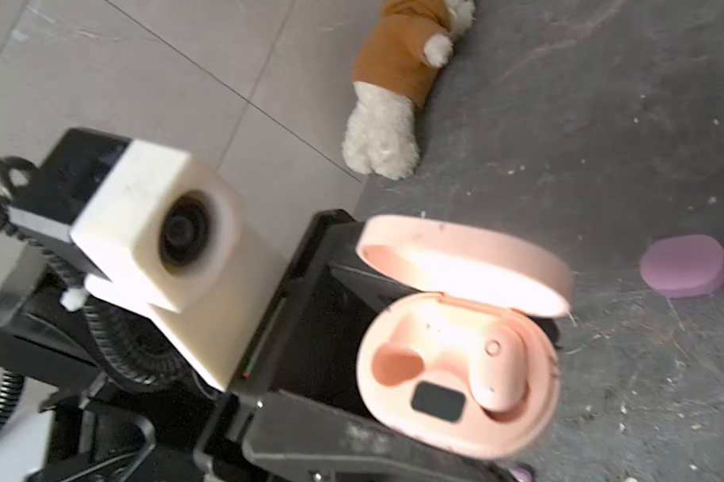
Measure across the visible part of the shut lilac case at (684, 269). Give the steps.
Real size ~ 4.4 cm
Opposite edges: (681, 235), (687, 297)
Size in pixels = sqrt((687 - 681)**2 + (297 - 235)**2) = 62 px
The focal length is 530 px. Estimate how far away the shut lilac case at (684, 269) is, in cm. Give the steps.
Distance from the camera = focal length * real size / size in pixels = 530 * 4.4 / 62 = 37.6 cm
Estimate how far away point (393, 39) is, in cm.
69.0
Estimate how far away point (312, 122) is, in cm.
80.4
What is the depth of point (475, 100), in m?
0.67
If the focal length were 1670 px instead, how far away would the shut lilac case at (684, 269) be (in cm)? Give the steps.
Distance from the camera = focal length * real size / size in pixels = 1670 * 4.4 / 62 = 118.5 cm
